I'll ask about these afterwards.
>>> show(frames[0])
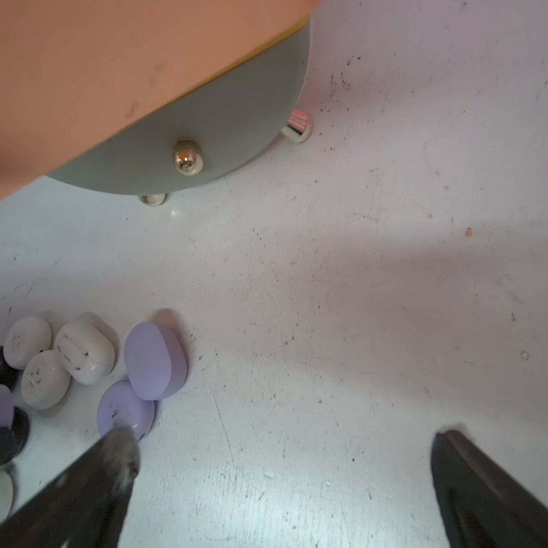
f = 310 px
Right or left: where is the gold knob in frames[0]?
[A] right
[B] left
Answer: [B]
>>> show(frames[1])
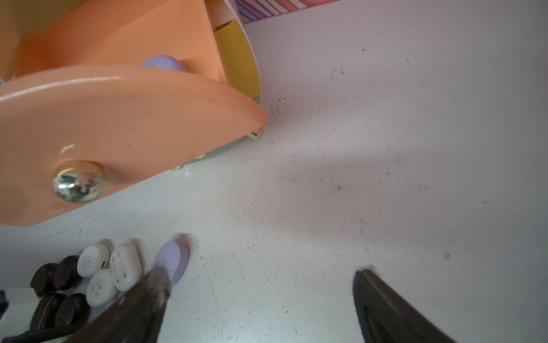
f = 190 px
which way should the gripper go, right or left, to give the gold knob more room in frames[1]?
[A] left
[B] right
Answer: [B]
